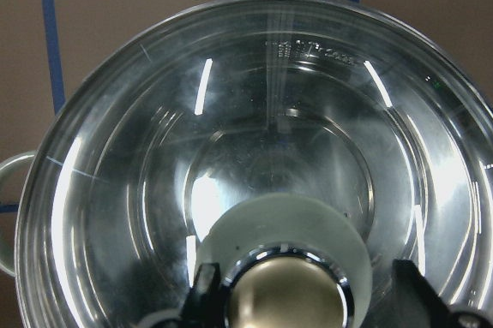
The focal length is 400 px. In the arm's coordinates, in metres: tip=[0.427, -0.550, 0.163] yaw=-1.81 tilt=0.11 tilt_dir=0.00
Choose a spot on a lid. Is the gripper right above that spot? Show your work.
Lid: at (285, 95)
Going straight down, the gripper lands at: (305, 279)
Gap right in the picture ≈ -0.007 m
Gap up in the picture ≈ 0.085 m
Picture right, in the arm's axes = (cos(yaw), sin(yaw)) = (cos(-1.81), sin(-1.81)) = (-0.237, -0.972)
Picture up, in the arm's axes = (-sin(yaw), cos(yaw)) = (0.972, -0.237)
Move = gap right × picture right + gap up × picture up = -0.007 × (-0.237, -0.972) + 0.085 × (0.972, -0.237) = (0.084, -0.013) m
New position = tip + move = (0.427, -0.550) + (0.084, -0.013) = (0.511, -0.563) m
Distance to move = √(0.084² + (-0.013)²) = 0.085 m
Lined up (within 0.02 m)? 0.085 ≥ 0.02, so no
